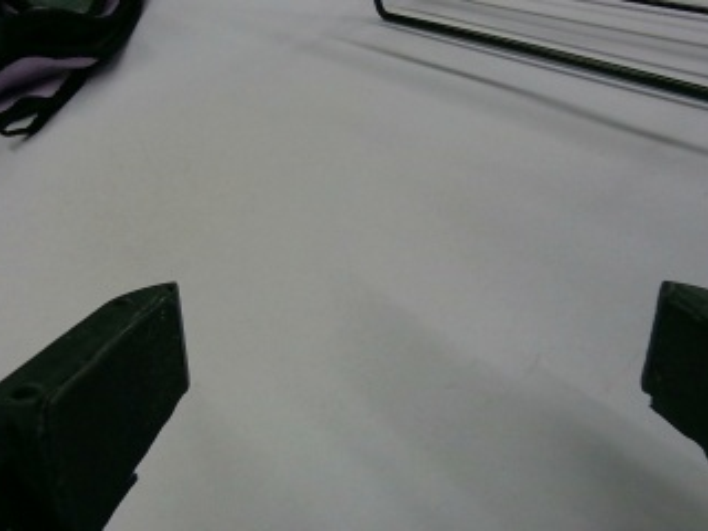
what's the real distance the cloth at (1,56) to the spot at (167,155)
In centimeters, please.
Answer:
14.8cm
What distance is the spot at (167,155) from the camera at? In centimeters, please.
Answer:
It's 25.4cm away.
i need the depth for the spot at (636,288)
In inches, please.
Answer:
5.5in from the camera.
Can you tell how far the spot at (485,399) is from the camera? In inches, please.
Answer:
It's 5.3in away.
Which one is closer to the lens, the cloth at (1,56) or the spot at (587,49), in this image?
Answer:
It looks like the spot at (587,49) is nearer.
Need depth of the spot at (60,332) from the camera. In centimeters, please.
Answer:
19.5cm.
